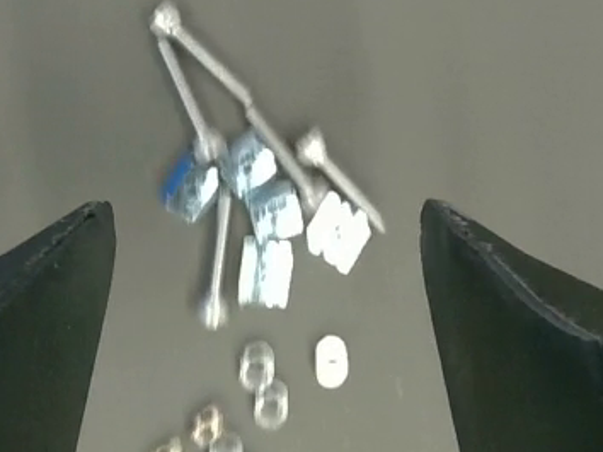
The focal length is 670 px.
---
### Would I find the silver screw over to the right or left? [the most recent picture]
left

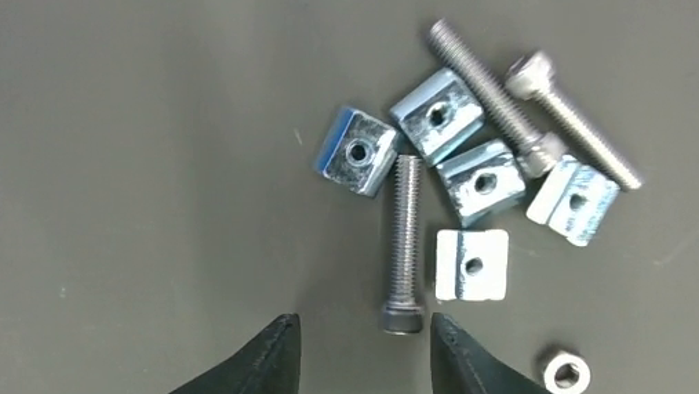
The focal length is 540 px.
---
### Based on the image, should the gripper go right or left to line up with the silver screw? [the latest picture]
right

